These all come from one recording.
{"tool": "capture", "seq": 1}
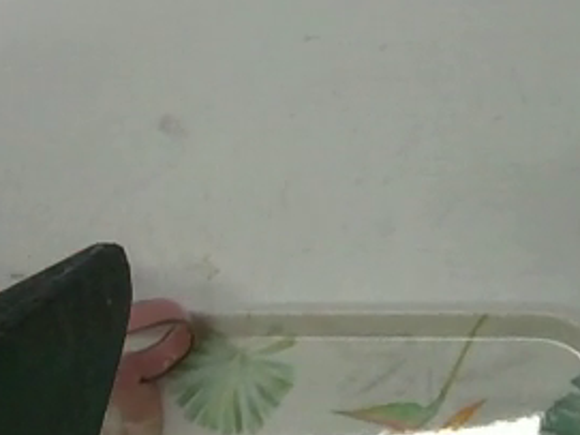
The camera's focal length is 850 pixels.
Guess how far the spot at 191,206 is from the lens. 511 mm.
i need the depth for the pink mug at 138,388 452 mm.
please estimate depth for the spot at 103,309 144 mm.
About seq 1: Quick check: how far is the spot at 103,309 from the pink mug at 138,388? 320 mm.
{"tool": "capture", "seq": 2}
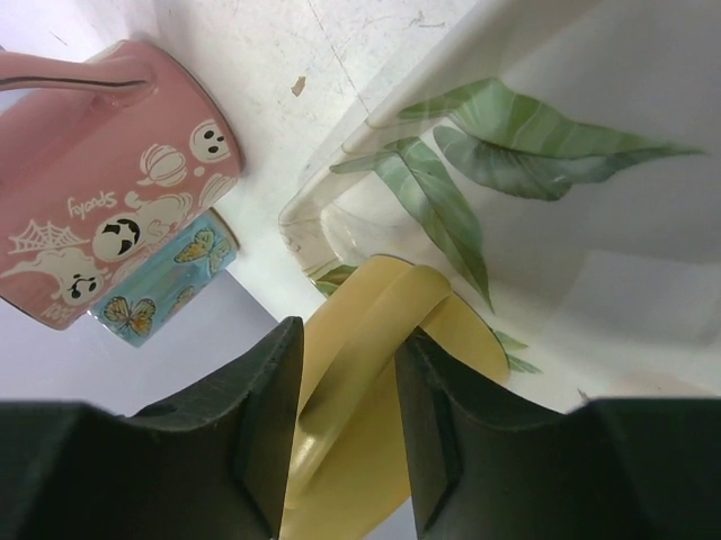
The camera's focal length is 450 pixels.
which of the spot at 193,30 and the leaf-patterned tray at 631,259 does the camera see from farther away The spot at 193,30.
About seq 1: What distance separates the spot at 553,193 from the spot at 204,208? 202 mm.
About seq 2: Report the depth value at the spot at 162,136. 189 mm.
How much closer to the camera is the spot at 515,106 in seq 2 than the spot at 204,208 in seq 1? 417 mm.
